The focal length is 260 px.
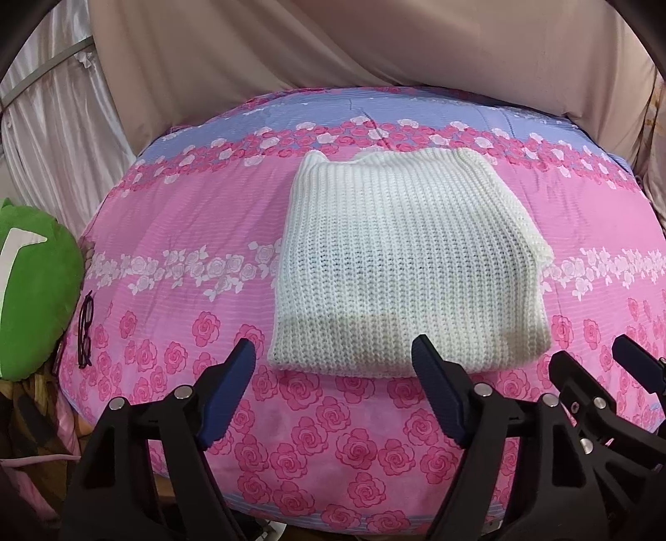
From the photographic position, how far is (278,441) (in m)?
0.179

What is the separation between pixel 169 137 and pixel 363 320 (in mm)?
724

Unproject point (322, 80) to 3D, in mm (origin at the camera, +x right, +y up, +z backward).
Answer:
(-26, 505, -541)

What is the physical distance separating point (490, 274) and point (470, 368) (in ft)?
0.241

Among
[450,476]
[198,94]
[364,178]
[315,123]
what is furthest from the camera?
[198,94]

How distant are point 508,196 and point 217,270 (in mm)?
323

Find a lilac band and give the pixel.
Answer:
(187, 216)

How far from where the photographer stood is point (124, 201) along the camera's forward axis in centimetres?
41.9

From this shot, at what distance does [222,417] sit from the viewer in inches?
2.79

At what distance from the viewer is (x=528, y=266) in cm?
15.6

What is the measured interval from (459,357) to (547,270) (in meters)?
0.176

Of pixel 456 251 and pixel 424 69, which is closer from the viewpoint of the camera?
pixel 456 251

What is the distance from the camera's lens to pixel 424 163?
249 millimetres

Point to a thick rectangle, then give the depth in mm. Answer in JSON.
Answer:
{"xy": [399, 266], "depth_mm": 187}

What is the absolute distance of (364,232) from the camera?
0.670 feet

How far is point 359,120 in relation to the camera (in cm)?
42.0

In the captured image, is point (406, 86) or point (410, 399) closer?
point (410, 399)

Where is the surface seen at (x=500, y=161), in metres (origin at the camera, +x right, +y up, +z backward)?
(0.275, 0.181, -0.327)

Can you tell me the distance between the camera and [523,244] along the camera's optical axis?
0.164 metres
